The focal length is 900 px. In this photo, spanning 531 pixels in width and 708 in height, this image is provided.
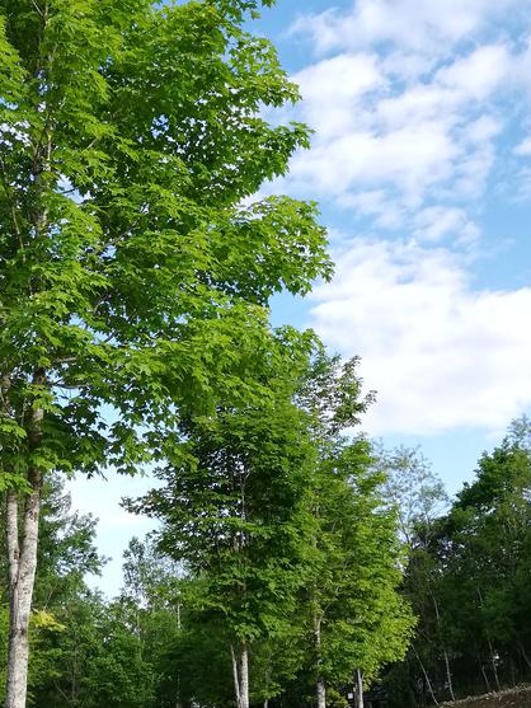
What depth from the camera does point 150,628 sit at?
74.0 meters

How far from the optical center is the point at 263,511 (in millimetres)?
24780

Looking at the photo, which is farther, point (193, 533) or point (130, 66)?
point (193, 533)

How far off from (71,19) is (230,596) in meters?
16.5

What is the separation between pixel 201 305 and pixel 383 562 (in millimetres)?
26728

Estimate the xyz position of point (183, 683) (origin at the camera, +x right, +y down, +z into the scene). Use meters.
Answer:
(-6.56, 25.88, 71.67)

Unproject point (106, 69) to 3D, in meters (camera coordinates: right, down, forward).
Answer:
(-2.19, -3.91, 12.09)

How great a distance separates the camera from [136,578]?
259 feet

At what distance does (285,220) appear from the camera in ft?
39.8

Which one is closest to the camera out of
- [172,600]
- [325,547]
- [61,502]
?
[172,600]

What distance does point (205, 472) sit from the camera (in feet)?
80.4

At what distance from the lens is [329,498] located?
33870 millimetres

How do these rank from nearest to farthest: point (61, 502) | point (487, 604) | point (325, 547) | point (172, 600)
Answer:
1. point (172, 600)
2. point (325, 547)
3. point (61, 502)
4. point (487, 604)

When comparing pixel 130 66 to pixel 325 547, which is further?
pixel 325 547

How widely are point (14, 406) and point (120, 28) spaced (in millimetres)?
5119

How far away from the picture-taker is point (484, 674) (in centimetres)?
7351

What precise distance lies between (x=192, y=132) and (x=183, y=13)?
1.59 meters

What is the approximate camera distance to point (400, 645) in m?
42.8

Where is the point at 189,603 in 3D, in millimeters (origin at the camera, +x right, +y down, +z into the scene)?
(-1902, 6156, 22482)

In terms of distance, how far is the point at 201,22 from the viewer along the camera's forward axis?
11.7 meters

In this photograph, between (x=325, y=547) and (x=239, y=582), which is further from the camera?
(x=325, y=547)

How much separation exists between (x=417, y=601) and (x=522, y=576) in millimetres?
9105

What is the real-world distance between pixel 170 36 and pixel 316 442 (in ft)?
73.5
